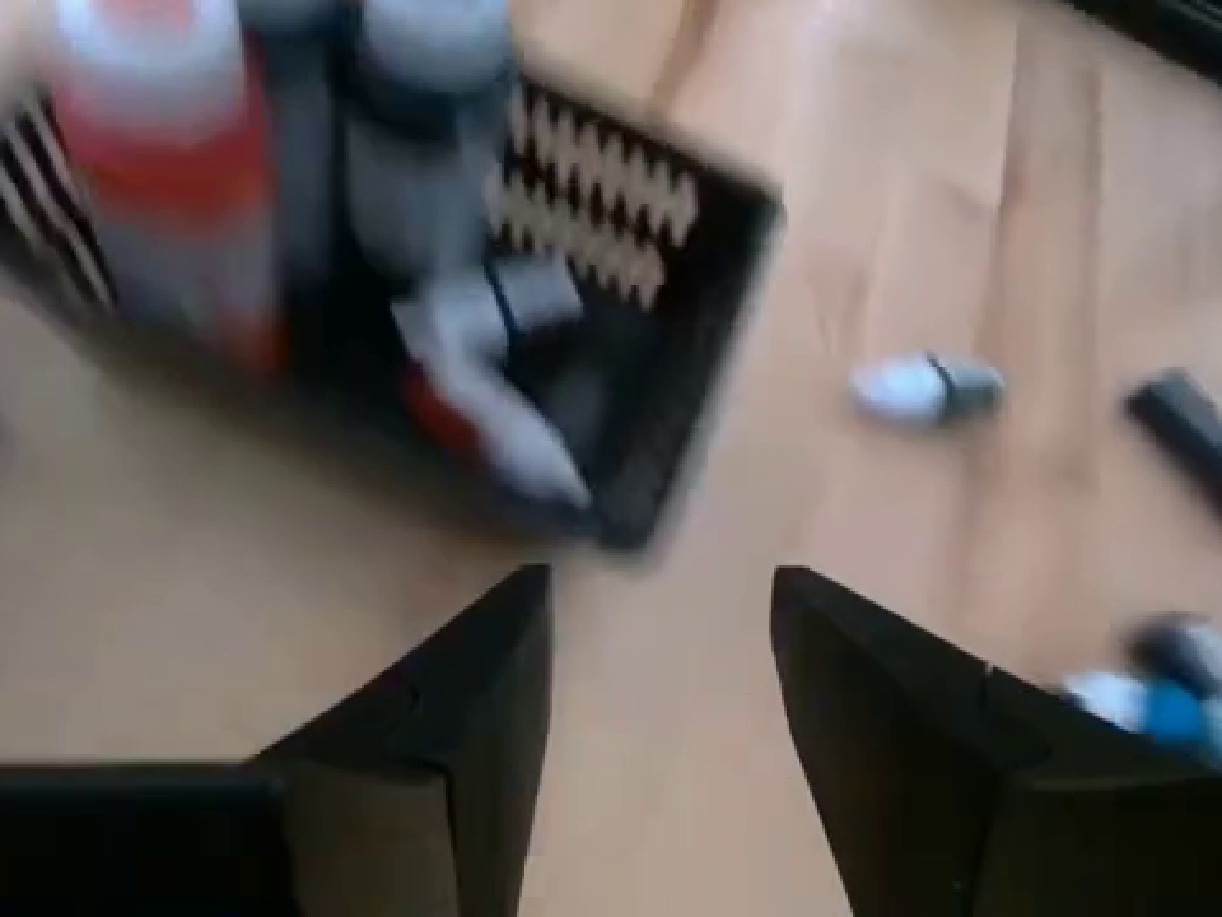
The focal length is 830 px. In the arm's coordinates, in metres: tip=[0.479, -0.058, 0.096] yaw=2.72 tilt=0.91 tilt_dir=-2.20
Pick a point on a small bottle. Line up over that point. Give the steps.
Small bottle: pixel (159, 92)
Going straight down, the gripper lands at: (529, 754)
Error right in the picture ≈ -0.082 m
Error up in the picture ≈ 0.078 m
Picture right, in the arm's axes = (cos(yaw), sin(yaw)) = (cos(2.72), sin(2.72)) = (-0.912, 0.409)
Picture up, in the arm's axes = (-sin(yaw), cos(yaw)) = (-0.409, -0.912)
Move = error right × picture right + error up × picture up = -0.082 × (-0.912, 0.409) + 0.078 × (-0.409, -0.912) = (0.043, -0.105) m
Goal = tip + move = (0.479, -0.058) + (0.043, -0.105) = (0.522, -0.163) m
Length of the move = √(0.043² + (-0.105)²) = 0.113 m
Lined up already (within 0.02 m)? 0.113 ≥ 0.02, so no
